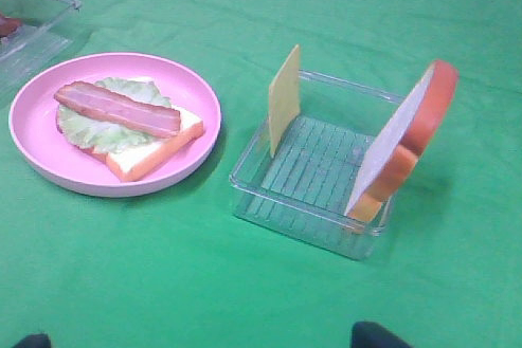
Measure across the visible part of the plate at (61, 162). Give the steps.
Physical size ≈ 20.0 cm
Edges: (10, 124), (219, 124)
Size in the image = 219 − 10 = 209 px
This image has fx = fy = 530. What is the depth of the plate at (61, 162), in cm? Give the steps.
Depth = focal length × physical size ÷ size in the image = 530 × 20.0 ÷ 209 = 50.7 cm
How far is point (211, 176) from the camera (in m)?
0.509
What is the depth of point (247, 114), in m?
0.576
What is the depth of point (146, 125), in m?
0.501
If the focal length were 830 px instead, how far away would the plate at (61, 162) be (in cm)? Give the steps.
Depth = focal length × physical size ÷ size in the image = 830 × 20.0 ÷ 209 = 79.4 cm
